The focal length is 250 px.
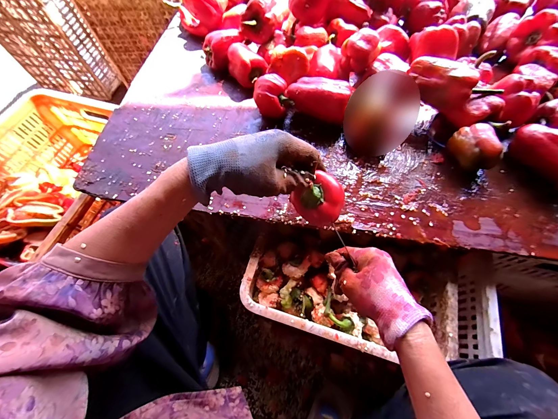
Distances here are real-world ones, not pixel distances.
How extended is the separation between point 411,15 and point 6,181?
1.081m

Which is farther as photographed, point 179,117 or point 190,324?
point 179,117

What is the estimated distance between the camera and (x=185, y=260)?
0.425 m

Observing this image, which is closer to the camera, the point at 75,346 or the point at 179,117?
the point at 75,346

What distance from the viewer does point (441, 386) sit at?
237mm

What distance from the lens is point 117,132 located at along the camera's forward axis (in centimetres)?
51.4

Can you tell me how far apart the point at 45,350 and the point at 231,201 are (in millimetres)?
291

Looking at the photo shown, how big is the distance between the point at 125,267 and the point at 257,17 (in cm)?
56.3

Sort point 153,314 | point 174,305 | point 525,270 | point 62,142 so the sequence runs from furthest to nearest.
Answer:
1. point 62,142
2. point 525,270
3. point 174,305
4. point 153,314

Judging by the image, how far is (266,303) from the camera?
1.532 feet

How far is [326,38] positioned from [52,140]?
809mm

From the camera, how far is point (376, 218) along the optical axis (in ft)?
1.394

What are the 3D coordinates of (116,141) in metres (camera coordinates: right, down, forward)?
(-0.325, -0.136, 0.506)

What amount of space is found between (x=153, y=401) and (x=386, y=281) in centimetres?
31.7

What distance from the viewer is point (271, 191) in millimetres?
250

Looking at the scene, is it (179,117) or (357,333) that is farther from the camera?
(179,117)

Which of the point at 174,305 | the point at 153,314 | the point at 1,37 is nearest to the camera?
the point at 153,314

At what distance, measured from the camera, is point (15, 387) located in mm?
175

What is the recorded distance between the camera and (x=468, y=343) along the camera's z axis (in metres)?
0.460

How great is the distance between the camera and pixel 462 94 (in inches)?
16.75

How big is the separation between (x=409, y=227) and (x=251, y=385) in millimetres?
522

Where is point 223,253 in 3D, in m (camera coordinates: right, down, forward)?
(-0.163, 0.128, 0.743)

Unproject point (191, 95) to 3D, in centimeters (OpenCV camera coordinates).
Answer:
(-19.4, -25.2, 56.3)
